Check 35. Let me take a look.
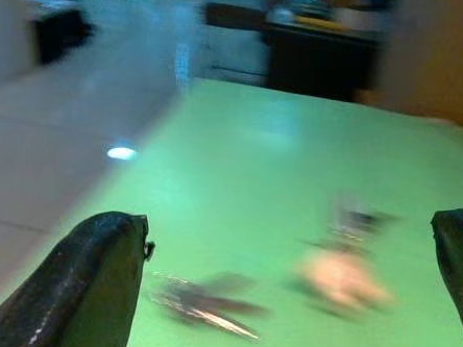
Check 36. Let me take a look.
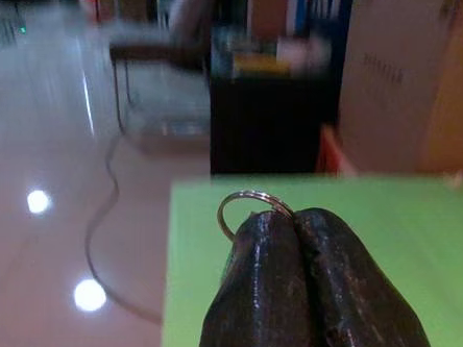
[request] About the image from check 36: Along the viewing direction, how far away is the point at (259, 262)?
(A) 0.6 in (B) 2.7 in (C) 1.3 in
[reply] B
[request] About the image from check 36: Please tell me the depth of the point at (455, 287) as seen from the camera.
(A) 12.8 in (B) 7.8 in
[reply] A
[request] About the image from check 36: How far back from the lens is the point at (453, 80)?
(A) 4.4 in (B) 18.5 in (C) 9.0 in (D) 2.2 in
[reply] B
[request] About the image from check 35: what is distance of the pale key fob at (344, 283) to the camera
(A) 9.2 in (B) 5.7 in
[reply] A
